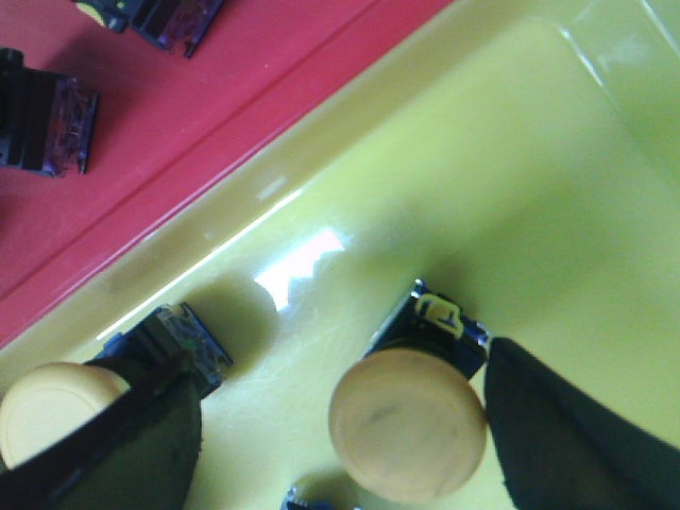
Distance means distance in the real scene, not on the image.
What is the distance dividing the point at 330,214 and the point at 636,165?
0.11m

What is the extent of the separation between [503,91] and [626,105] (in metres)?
0.04

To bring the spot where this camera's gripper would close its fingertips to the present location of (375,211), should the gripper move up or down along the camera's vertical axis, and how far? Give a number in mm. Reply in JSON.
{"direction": "up", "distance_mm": 44}

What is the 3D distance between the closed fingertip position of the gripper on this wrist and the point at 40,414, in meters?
0.09

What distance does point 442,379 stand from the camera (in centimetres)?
11.5

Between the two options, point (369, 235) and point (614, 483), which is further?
point (369, 235)

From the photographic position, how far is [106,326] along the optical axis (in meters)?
0.22

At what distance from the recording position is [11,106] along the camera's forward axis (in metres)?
0.17

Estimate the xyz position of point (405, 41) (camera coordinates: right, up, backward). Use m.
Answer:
(0.021, 0.067, -0.175)

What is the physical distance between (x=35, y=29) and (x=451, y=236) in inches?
7.35

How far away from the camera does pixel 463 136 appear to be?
0.629 feet

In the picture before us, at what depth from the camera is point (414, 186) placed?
19.5cm

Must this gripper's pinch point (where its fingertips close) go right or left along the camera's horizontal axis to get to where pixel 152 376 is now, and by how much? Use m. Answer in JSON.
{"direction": "left", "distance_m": 0.037}

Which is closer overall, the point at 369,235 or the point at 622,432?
the point at 622,432

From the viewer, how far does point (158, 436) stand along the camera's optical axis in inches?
3.61

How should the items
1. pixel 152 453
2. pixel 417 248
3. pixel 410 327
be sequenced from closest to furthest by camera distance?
1. pixel 152 453
2. pixel 410 327
3. pixel 417 248

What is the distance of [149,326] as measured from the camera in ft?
0.59

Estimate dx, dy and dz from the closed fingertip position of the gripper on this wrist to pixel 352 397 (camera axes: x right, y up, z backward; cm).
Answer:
(0.1, -0.3, 0.0)

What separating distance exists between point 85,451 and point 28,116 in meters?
0.14

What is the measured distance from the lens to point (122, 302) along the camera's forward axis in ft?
0.69

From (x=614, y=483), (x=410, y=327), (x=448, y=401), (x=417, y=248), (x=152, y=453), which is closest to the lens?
(x=614, y=483)

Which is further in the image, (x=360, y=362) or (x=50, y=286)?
(x=50, y=286)

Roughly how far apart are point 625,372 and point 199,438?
0.501 feet

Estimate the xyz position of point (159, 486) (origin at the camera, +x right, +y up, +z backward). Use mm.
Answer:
(-32, -43, -92)

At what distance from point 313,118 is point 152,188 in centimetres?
6.1

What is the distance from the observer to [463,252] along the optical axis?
0.19m

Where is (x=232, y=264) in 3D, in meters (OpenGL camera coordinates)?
(-0.045, -0.008, -0.208)
